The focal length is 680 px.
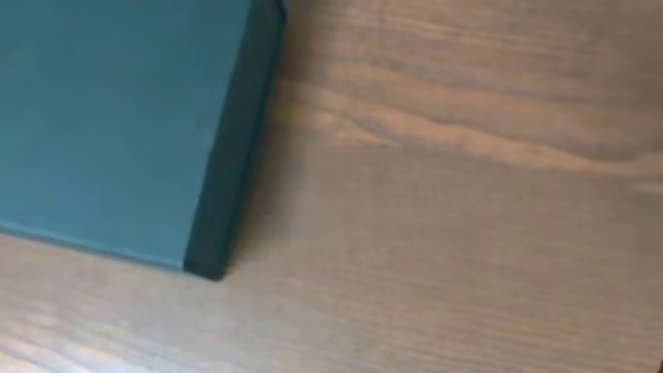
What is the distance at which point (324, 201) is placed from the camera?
0.424 meters

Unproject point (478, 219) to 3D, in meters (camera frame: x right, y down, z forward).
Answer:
(0.089, 0.020, 0.414)

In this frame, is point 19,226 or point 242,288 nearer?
point 19,226

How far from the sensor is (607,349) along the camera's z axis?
391 millimetres

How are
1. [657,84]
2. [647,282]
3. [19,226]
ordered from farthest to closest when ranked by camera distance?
[657,84] > [647,282] > [19,226]

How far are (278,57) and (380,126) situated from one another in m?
0.084

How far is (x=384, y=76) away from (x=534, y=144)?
10.4 cm

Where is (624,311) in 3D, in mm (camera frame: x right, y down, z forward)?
(168, 71, 394)

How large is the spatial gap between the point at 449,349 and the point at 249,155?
167mm

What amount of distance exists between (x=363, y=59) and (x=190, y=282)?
7.13 inches

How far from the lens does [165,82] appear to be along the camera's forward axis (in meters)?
0.361

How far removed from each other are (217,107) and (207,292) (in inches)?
4.89

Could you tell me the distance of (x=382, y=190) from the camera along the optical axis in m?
0.423

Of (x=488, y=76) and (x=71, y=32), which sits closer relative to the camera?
(x=71, y=32)

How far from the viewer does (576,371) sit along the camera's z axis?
389 mm

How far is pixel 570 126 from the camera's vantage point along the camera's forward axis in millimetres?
422

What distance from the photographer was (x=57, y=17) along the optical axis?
37.5 centimetres

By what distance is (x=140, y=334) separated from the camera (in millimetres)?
415

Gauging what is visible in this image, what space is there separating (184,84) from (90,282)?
0.151m

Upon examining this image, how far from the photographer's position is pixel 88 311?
1.380ft

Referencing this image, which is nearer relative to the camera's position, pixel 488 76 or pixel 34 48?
pixel 34 48

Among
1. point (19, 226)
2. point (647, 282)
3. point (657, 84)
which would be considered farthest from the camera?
point (657, 84)

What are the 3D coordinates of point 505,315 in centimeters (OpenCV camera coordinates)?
(10.1, 7.4, 40.0)
